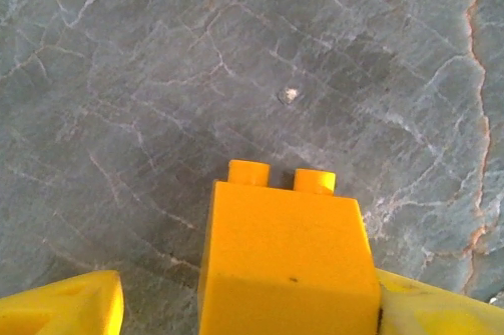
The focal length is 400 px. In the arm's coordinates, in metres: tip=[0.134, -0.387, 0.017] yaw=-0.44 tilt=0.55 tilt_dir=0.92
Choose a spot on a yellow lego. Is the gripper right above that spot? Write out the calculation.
Yellow lego: at (288, 276)
Spot straight below the gripper: (229, 288)
Offset right in the image: about 0.009 m
Offset up in the image: about 0.007 m
Image right, in the arm's axes = (cos(yaw), sin(yaw)) = (cos(-0.44), sin(-0.44)) = (0.905, -0.426)
Image up, in the arm's axes = (-sin(yaw), cos(yaw)) = (0.426, 0.905)
Move = offset right * image right + offset up * image up = 0.009 * (0.905, -0.426) + 0.007 * (0.426, 0.905) = (0.011, 0.003) m
Goal = tip + move = (0.134, -0.387) + (0.011, 0.003) = (0.145, -0.384) m
Distance to move = sqrt(0.011^2 + 0.003^2) = 0.011 m
Lined up (within 0.02 m)? 0.011 < 0.02, so yes
